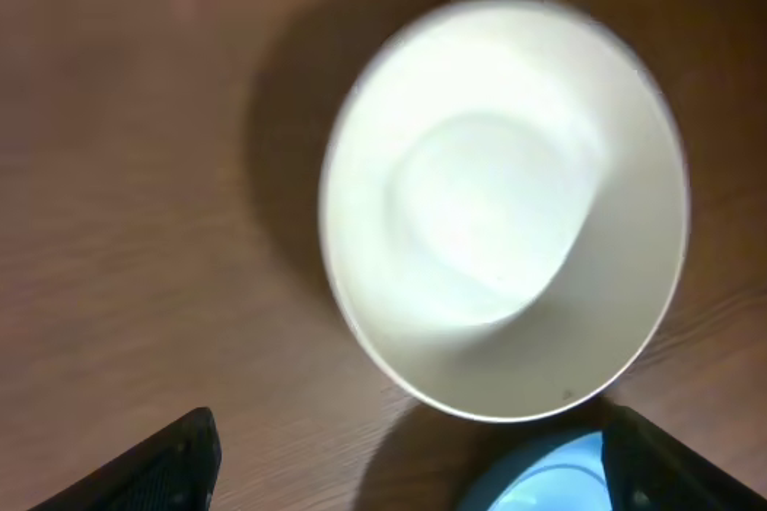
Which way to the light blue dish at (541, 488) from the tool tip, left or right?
right

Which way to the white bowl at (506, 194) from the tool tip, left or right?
right

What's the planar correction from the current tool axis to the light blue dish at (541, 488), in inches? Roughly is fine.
right by 4 inches, down by 7 inches

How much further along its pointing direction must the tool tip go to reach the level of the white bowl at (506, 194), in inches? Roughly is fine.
8 inches

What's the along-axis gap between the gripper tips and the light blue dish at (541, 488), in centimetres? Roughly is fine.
14 centimetres

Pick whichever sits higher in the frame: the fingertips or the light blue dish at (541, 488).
the fingertips

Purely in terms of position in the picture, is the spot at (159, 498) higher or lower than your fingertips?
lower

